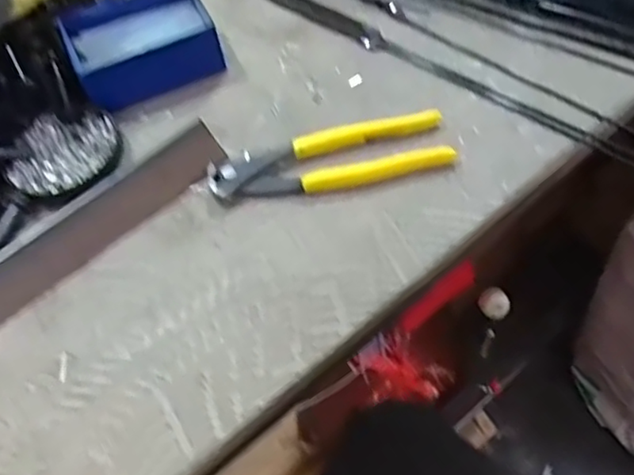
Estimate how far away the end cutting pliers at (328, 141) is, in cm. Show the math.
Edges: (214, 194), (451, 147)
True span parallel to the image plane ≈ 16.6 cm
Span in pixels = √((451 − 214)² + (194 − 147)²) = 242 px
Focal length ≈ 640 px
Distance = focal length × true span / span in pixels = 640 × 16.6 / 242 = 43.9 cm
